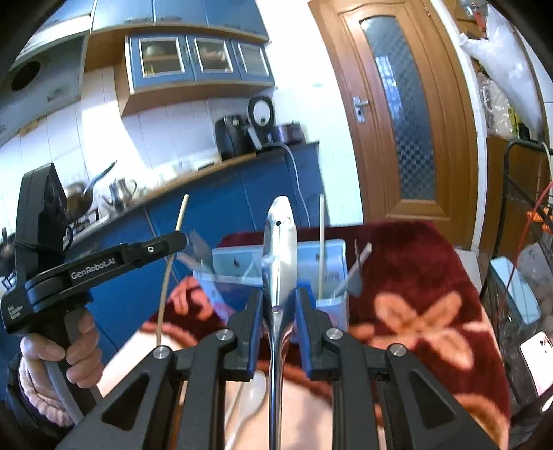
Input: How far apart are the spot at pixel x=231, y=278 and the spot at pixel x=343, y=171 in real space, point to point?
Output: 141.3 cm
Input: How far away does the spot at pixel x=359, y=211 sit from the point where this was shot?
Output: 150.6 cm
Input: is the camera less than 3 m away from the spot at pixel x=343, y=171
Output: yep
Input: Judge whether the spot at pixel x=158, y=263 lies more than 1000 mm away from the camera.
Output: nope
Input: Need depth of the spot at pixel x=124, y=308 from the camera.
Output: 59.9 cm
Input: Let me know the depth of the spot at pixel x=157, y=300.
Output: 70.5 cm
